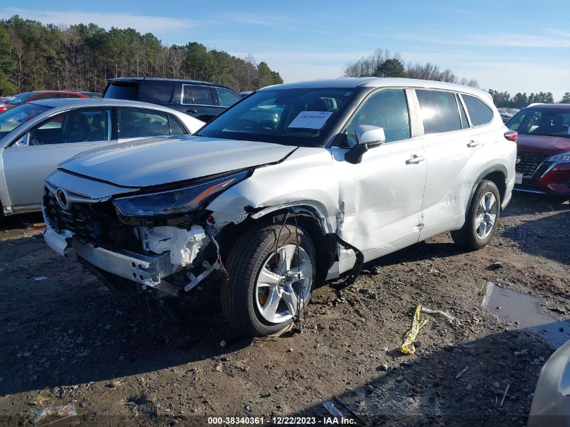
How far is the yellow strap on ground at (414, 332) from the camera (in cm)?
363.1
